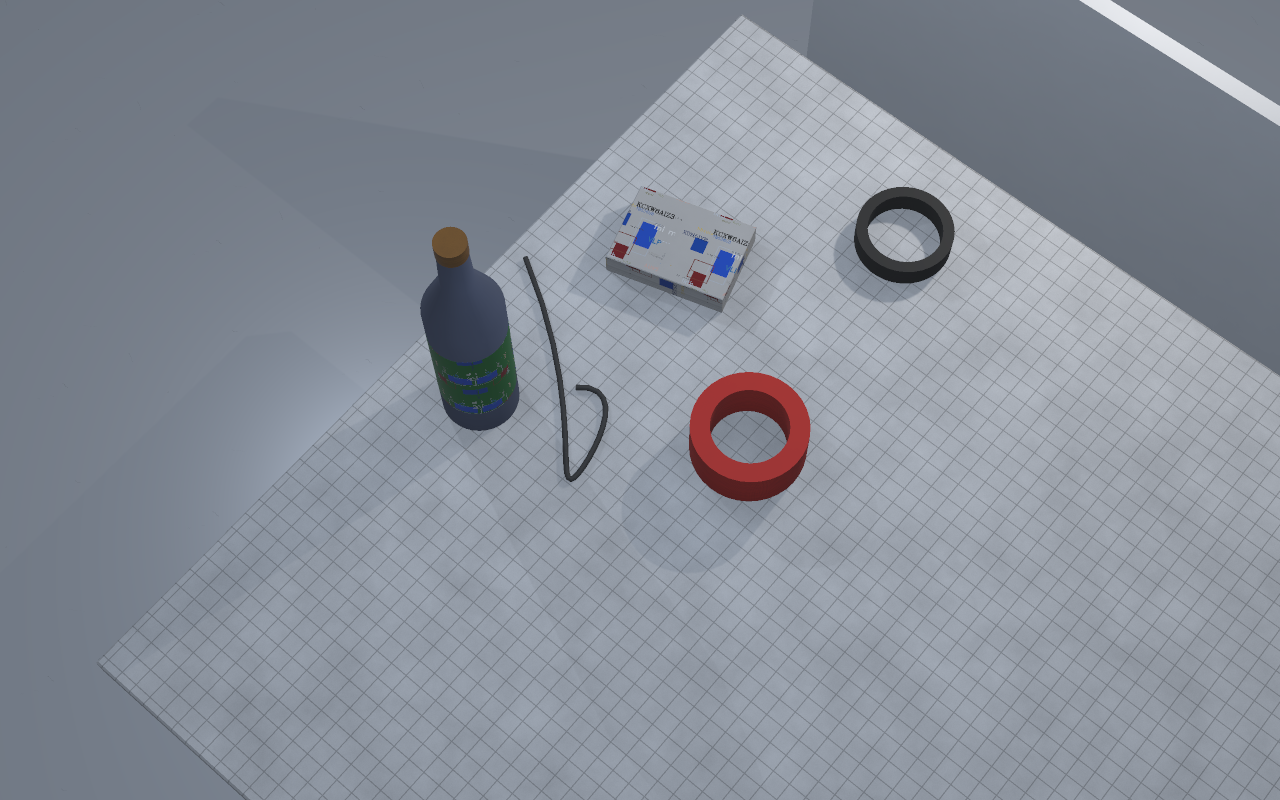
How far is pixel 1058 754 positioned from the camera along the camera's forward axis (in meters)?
1.679

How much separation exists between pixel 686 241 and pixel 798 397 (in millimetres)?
211

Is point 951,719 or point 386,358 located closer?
point 951,719

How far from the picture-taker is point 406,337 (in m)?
2.546

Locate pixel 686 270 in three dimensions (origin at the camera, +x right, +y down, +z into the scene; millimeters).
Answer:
(46, -129, 1860)

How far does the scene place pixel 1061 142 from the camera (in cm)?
208.1

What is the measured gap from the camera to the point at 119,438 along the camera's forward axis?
8.155 ft

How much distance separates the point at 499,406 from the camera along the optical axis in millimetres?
1785

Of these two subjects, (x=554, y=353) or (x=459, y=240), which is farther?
(x=554, y=353)

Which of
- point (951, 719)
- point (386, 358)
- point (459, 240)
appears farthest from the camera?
point (386, 358)

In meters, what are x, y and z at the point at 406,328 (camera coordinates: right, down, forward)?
(-0.318, -0.097, 2.551)

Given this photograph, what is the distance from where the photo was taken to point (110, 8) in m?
2.782

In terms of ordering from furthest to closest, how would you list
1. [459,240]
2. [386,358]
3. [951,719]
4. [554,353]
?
[386,358] → [554,353] → [951,719] → [459,240]

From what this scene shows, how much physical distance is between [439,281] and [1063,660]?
66.5 cm

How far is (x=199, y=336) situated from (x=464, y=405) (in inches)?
35.36

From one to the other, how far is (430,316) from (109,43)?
1.339 metres

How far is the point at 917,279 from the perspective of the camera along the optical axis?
6.162ft

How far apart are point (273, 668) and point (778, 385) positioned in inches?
21.26

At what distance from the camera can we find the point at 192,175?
2.658m

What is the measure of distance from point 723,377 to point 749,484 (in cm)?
11.1

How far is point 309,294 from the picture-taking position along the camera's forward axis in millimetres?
2575

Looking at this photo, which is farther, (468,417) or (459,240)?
(468,417)

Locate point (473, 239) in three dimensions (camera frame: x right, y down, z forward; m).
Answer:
(-0.232, -0.224, 2.609)
